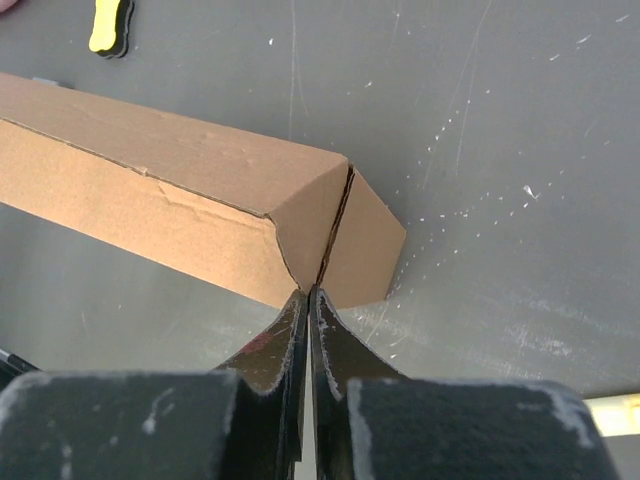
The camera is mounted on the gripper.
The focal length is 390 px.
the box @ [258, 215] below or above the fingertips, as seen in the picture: Above
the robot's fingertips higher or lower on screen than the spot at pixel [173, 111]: Lower
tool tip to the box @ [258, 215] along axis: 0.02 m
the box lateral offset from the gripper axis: Left by 0.02 m
